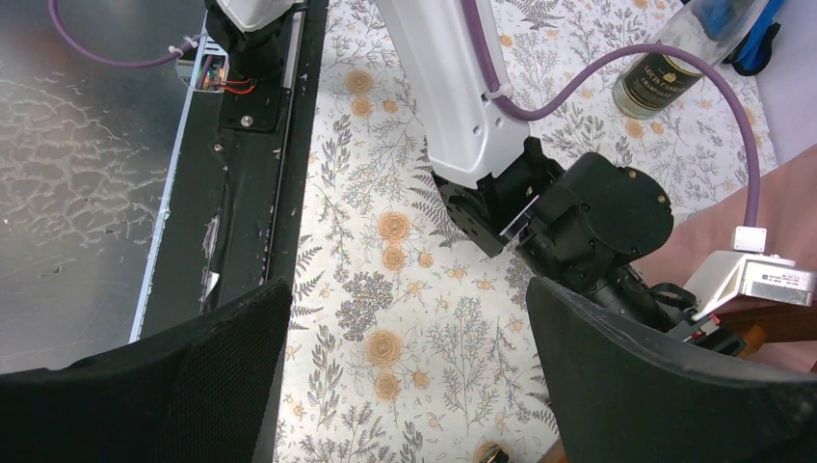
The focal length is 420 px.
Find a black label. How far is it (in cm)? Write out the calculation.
Pixel: (656, 81)
Opposite edges: (640, 60), (676, 97)
Apparent span = √((676 − 640)² + (97 − 60)²) = 52 px
Real span ≈ 7.2 cm
Distance = focal length × real span ÷ apparent span = 420 × 7.2 ÷ 52 = 58.2 cm
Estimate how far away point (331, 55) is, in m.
0.589
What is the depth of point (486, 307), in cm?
50.9
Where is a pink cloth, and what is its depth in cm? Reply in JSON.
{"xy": [701, 235], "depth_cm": 41.3}
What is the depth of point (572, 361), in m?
0.110
